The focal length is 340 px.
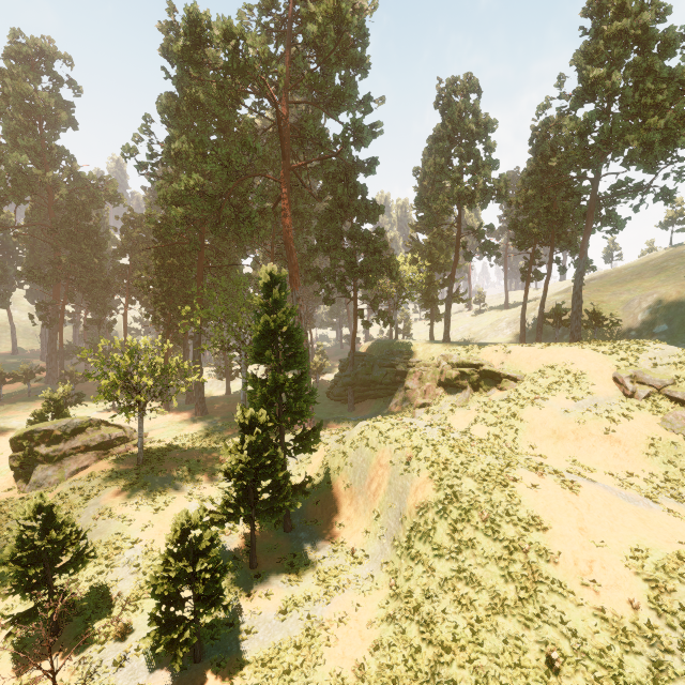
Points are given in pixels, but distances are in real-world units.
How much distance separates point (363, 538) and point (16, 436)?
28.4m

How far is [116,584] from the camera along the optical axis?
17.0 m

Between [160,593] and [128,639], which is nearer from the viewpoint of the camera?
[160,593]

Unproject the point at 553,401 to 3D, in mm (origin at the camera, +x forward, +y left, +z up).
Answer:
(24406, -15063, -4233)

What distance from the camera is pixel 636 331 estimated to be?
38.7 meters

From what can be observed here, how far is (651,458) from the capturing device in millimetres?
20141

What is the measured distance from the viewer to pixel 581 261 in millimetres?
30312

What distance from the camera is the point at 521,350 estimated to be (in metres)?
30.0

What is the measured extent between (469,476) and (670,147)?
96.7 feet

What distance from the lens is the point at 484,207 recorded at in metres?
41.5

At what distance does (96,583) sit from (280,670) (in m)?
10.6

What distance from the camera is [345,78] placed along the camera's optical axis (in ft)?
118

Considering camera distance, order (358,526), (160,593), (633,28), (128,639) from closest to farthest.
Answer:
(160,593) → (128,639) → (358,526) → (633,28)

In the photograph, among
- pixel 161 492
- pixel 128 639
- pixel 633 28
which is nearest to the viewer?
pixel 128 639

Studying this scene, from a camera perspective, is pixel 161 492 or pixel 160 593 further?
pixel 161 492

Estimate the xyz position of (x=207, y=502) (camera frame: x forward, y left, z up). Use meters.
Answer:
(23.80, 9.41, -11.12)

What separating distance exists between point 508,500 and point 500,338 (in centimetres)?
3992

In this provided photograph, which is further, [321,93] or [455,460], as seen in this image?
[321,93]

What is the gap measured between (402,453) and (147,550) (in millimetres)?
15423

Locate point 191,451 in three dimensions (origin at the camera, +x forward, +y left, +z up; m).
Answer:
(29.75, 13.16, -9.44)

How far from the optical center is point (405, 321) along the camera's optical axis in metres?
77.7

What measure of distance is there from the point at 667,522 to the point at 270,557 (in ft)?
64.2

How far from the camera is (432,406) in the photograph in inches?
1271
